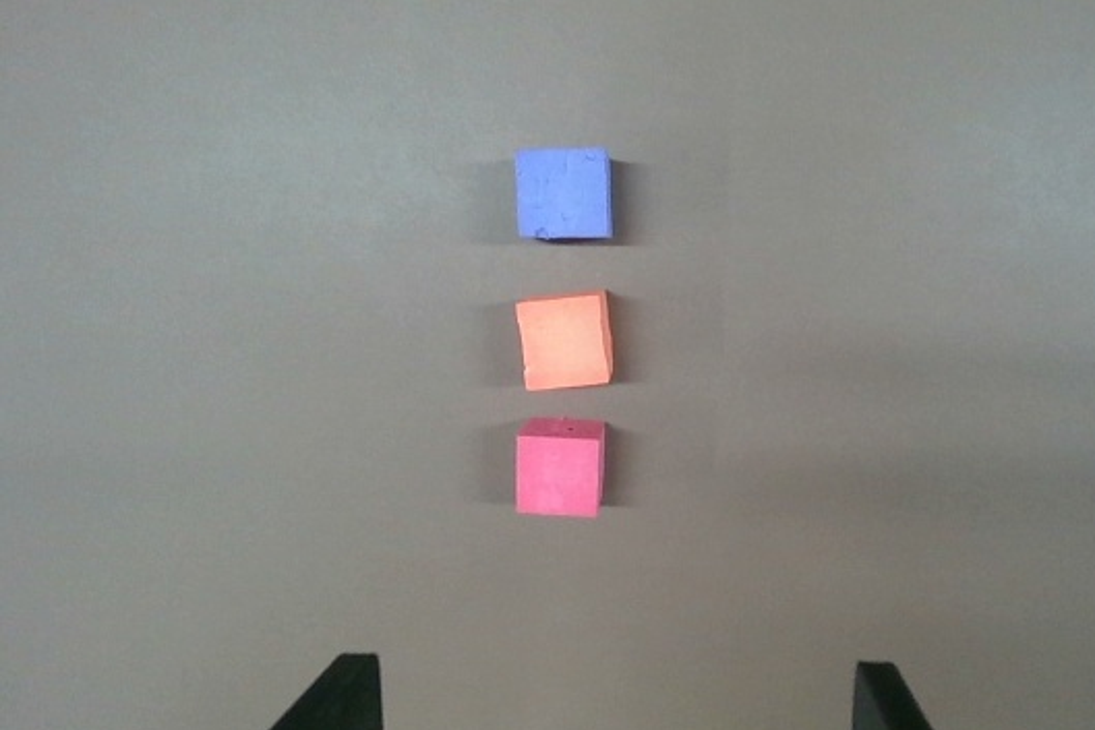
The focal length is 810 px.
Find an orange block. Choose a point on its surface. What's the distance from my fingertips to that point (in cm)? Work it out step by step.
Where the fingertips would meet: pixel (618, 706), depth ≈ 16.4 cm
Orange block: pixel (564, 327), depth ≈ 56.6 cm
Forward = object depth − fingertip depth = 56.6 − 16.4 = 40.2 cm
Right of the fingertips ≈ -6.3 cm
Down from the fingertips ≈ -11.6 cm
Straight-line distance = √(forward² + right² + down²) = √(40.2² + (-6.3)² + (-11.6)²) = 42.3 cm
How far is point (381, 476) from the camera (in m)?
0.64
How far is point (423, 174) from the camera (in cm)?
59.7
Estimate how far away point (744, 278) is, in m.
0.61
